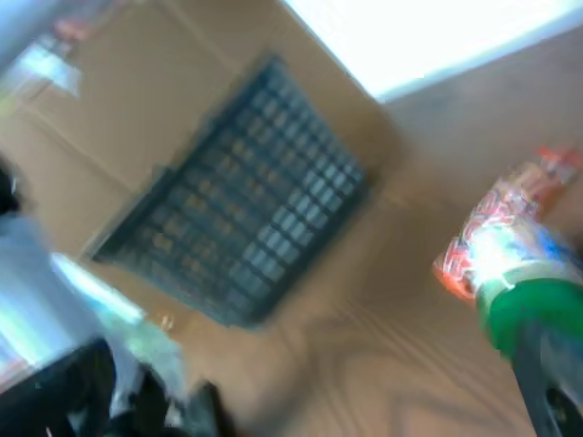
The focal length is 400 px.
The brown wooden table at (380, 352) is how far from the camera?
I'd say 0.385 m.
The dark grid-walled basket at (241, 194) is how far from the camera?
I'd say 0.592 m.
The spot at pixel (207, 30) is how far from the camera?
I'd say 0.958 m.
